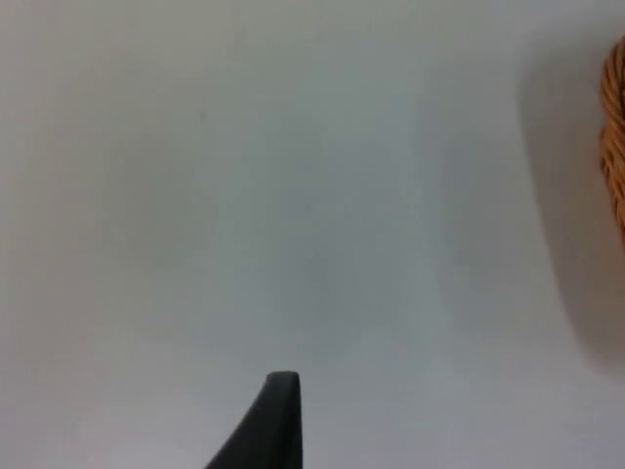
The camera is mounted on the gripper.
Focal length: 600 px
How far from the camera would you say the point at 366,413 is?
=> 32.5 cm
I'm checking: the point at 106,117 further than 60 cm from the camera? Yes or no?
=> No
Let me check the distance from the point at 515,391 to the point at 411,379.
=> 5.6 cm
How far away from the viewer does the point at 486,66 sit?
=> 35.6 cm
